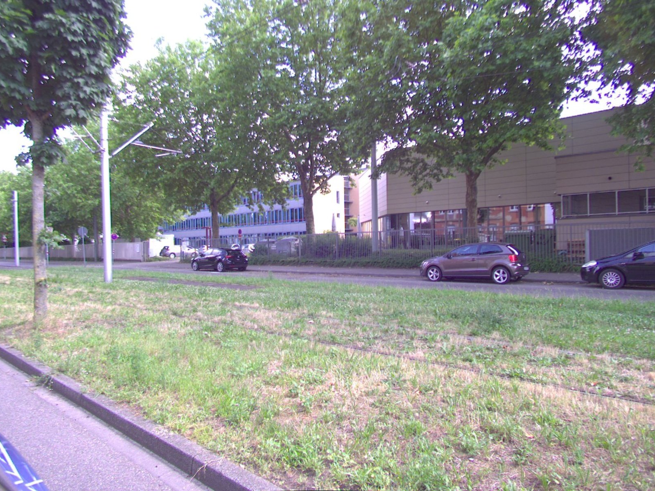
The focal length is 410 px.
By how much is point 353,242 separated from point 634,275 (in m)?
15.1

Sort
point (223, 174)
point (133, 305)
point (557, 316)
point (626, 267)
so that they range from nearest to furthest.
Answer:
point (557, 316) → point (133, 305) → point (626, 267) → point (223, 174)

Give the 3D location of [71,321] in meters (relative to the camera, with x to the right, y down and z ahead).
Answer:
(-4.72, 1.36, 7.51)

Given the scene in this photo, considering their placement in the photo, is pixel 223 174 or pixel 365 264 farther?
pixel 223 174

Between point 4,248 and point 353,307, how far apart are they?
90332 millimetres

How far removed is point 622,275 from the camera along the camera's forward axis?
11834 millimetres

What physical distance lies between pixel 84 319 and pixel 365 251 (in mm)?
17632

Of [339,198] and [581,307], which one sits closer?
[581,307]

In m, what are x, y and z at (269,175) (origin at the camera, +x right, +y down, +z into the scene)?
(-3.82, -4.45, 26.77)

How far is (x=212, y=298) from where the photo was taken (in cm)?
1072

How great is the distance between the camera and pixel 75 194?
38.1m

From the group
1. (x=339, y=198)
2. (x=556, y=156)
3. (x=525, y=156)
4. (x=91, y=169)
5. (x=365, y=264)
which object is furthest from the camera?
(x=339, y=198)

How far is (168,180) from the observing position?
31.5 m

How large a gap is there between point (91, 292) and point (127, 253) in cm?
3199

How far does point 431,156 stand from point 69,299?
19.2 metres

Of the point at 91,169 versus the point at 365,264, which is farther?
the point at 91,169

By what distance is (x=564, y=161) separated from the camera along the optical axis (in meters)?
19.4

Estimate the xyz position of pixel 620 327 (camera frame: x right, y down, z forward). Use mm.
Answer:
(4399, 1197, 6168)

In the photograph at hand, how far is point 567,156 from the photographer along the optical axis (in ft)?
63.4

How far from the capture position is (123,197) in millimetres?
39579

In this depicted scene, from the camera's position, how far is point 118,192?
40638mm

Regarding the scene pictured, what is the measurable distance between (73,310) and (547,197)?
78.8ft

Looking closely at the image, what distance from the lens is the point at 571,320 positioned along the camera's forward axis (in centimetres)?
687
